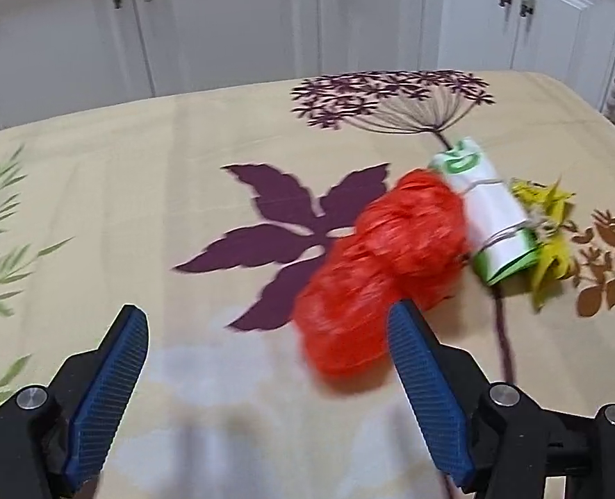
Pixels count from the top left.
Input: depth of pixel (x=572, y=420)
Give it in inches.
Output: 3.0 inches
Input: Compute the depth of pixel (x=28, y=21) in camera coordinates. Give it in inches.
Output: 29.4 inches
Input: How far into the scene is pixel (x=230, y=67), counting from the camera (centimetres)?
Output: 100.4 centimetres
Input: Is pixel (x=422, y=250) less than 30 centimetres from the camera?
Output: Yes
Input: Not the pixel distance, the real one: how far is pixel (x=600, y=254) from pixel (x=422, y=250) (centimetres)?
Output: 13.0 centimetres
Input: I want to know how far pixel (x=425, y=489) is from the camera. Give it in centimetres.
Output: 13.2 centimetres
